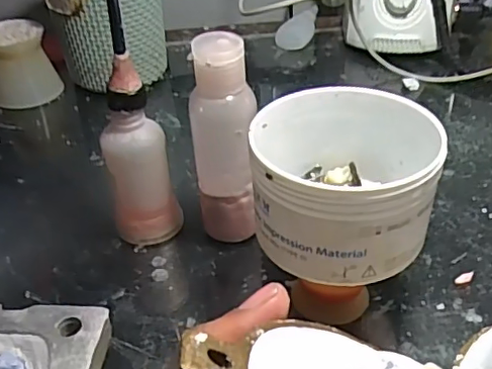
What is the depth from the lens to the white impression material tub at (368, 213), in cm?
28.7
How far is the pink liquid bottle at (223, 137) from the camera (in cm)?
33.1
